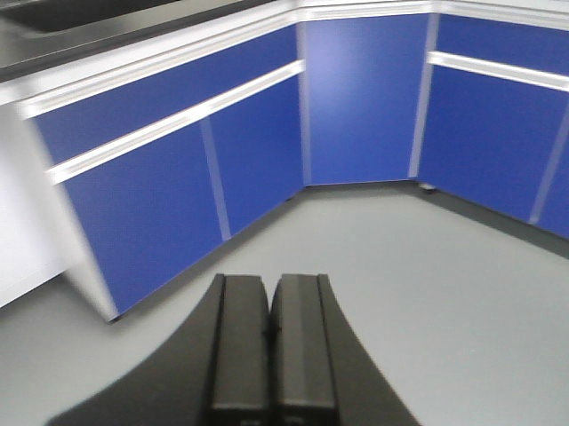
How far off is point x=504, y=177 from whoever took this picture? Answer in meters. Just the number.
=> 1.349
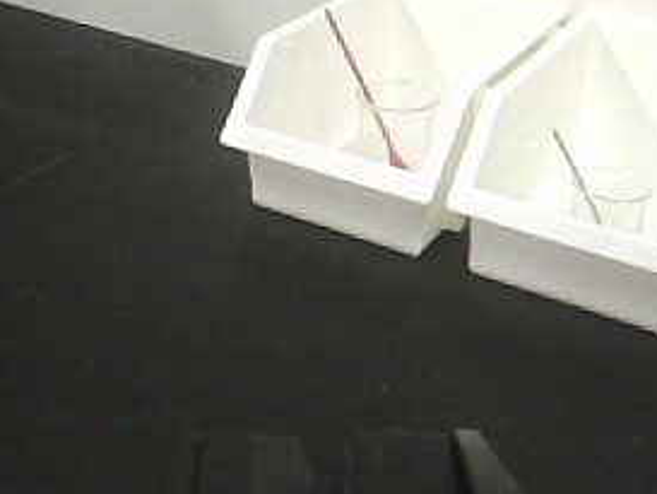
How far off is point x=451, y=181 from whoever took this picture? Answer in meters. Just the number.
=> 0.722
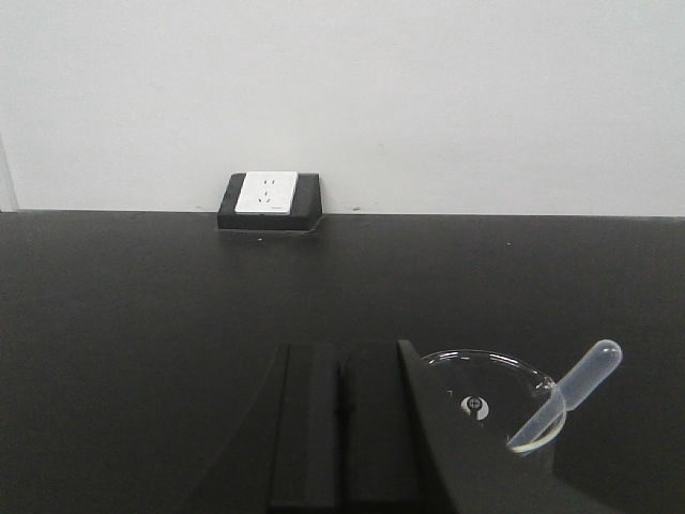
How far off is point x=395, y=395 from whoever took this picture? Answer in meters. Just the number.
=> 0.096
